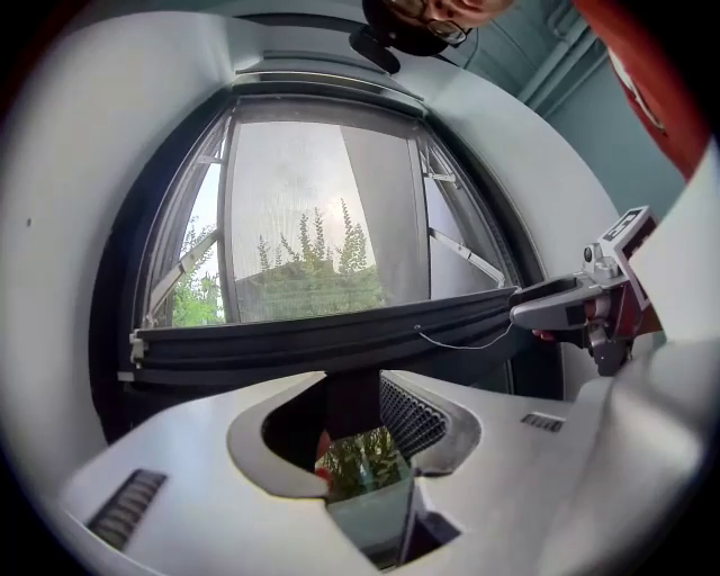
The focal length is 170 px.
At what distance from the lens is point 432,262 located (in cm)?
58.5

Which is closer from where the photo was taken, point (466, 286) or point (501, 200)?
point (501, 200)

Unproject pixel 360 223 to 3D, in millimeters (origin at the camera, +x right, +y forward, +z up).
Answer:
(11, 541, 216)

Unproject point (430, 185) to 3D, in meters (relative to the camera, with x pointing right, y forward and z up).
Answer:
(0.270, 0.543, 0.382)

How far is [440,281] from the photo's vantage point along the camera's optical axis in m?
0.569

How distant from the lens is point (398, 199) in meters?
0.581

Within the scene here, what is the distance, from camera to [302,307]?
504mm

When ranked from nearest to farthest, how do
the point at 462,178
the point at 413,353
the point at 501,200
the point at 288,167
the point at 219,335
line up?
1. the point at 219,335
2. the point at 413,353
3. the point at 501,200
4. the point at 462,178
5. the point at 288,167

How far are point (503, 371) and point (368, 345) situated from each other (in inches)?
18.48

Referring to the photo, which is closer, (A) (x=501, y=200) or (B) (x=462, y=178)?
(A) (x=501, y=200)

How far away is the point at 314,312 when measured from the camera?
51.7cm

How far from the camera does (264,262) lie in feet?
1.495

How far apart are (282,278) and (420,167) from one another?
628 millimetres

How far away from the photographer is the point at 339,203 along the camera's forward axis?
512mm

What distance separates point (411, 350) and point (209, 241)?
19.65 inches

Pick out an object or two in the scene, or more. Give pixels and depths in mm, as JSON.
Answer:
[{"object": "insect screen", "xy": [320, 214], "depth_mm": 496}]

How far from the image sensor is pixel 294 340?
15.6cm

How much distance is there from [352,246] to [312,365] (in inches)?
17.39
